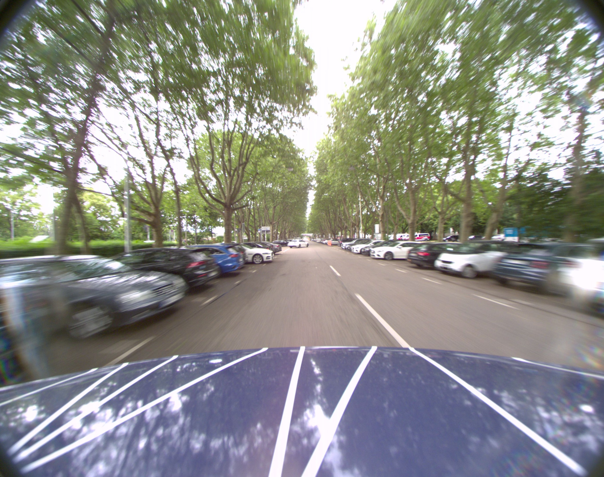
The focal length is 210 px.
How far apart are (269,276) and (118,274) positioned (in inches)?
218

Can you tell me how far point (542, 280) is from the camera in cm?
581

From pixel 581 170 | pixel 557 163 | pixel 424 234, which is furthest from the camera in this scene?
pixel 424 234

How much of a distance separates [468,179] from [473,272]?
345 inches

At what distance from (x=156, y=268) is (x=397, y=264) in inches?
513

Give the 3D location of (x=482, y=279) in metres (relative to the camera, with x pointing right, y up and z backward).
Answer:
(7.67, -1.63, -9.06)

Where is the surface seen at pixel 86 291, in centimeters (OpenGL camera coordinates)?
(-382, -90, -374)

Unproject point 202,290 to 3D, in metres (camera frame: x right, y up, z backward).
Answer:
(-3.53, -1.73, -7.43)

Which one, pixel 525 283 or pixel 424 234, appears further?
pixel 424 234

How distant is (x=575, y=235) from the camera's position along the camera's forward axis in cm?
1413

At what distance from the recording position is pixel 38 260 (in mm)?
12498

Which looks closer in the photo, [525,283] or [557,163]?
[525,283]

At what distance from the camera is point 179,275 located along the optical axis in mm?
6007

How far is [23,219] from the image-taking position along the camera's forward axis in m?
45.1

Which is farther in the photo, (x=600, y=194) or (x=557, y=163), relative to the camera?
(x=557, y=163)

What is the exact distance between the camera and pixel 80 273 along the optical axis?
4.29 meters

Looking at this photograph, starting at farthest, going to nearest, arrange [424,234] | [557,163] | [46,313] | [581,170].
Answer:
[424,234] > [557,163] > [581,170] > [46,313]

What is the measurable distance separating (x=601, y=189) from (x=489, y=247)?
13.4 metres

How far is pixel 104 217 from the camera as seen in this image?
137 feet

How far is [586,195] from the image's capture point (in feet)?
45.6

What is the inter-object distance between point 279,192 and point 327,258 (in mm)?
27080

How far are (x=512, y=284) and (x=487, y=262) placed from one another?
199cm

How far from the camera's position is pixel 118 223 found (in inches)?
1764
